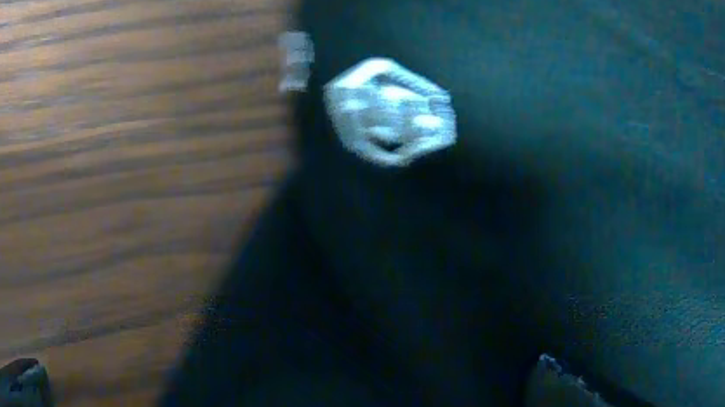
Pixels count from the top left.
Operator: What's the depth of the point at (717,301) in this frame?
Robot: The camera is 10.8cm from the point at (717,301).
Operator: How far do you reckon the point at (717,301) is from the point at (212,270)?
Robot: It's about 9.0cm.
Operator: What distance is there between the point at (65,235) and the point at (315,246)?
Robot: Close to 4.5cm.
Operator: Any idea how far the point at (670,364) is from the point at (583,357)?
Robot: roughly 1.5cm
